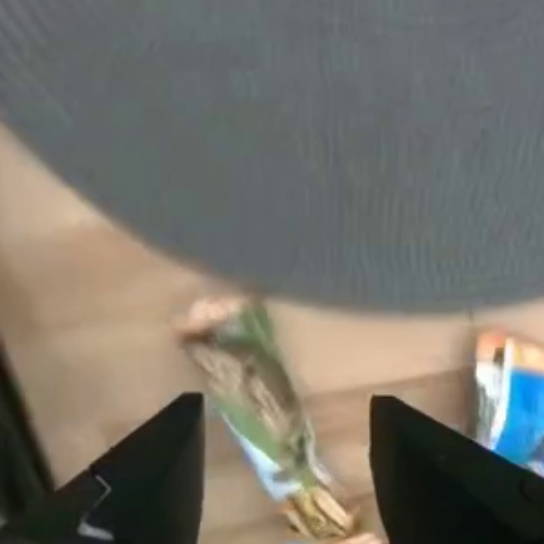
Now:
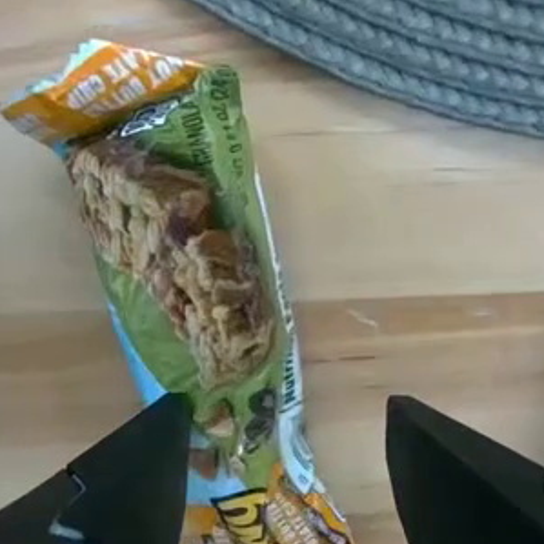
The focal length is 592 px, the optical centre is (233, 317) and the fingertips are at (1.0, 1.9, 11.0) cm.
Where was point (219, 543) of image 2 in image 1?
[290, 517]
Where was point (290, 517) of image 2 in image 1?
[325, 497]
